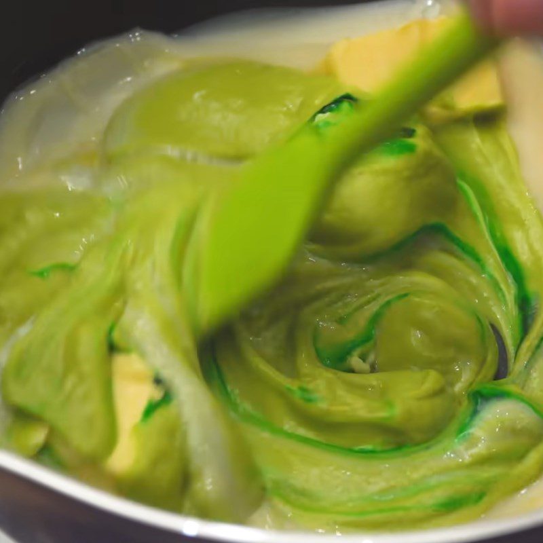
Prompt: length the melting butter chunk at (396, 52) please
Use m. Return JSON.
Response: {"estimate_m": 0.071}

